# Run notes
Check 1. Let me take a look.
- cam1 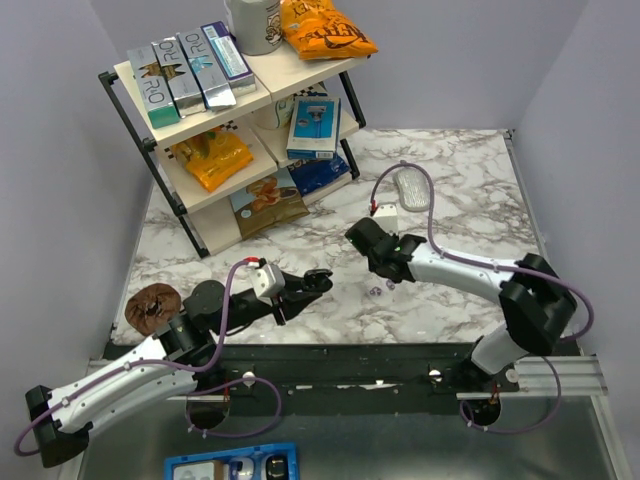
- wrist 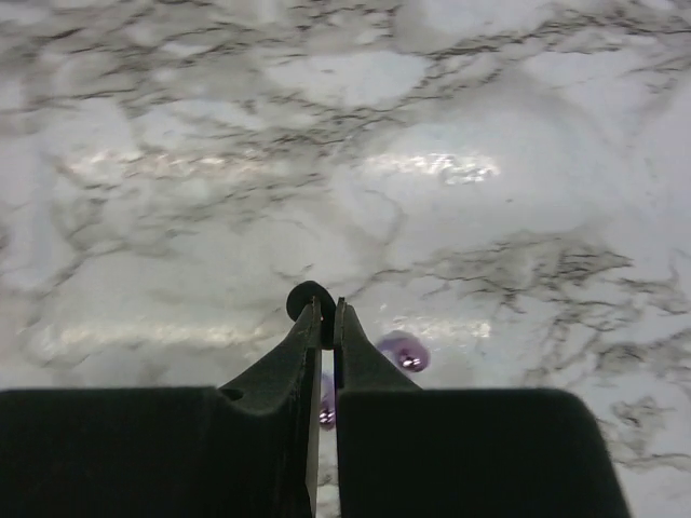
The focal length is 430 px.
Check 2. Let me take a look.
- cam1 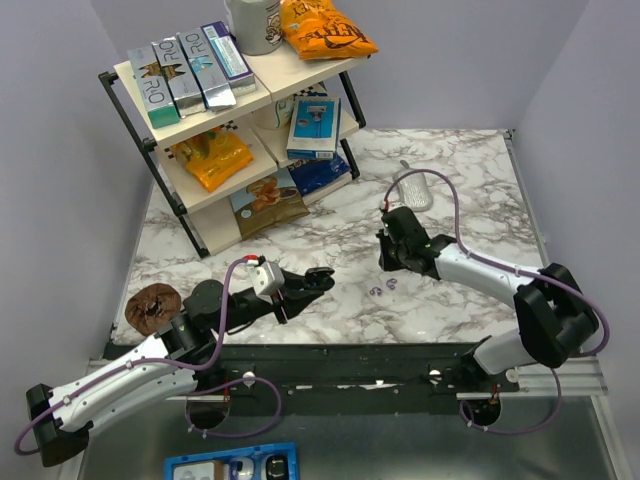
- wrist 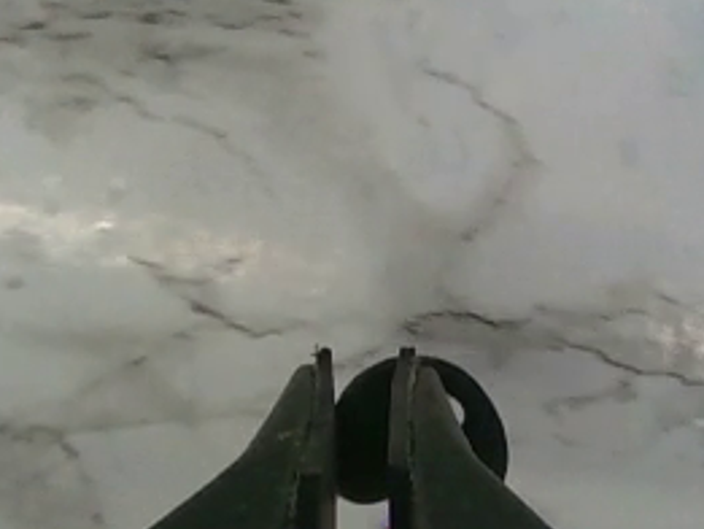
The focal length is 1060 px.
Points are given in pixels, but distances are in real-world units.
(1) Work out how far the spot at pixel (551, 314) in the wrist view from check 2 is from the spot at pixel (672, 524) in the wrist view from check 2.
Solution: 0.04 m
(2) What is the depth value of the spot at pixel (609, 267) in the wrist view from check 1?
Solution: 0.22 m
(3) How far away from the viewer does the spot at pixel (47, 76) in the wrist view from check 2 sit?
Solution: 0.18 m
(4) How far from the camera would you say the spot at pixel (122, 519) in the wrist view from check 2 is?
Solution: 0.20 m
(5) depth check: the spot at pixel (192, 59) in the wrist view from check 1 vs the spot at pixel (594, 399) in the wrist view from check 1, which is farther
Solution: the spot at pixel (594, 399) in the wrist view from check 1
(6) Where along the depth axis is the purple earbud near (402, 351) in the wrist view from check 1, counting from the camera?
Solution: 0.21 m
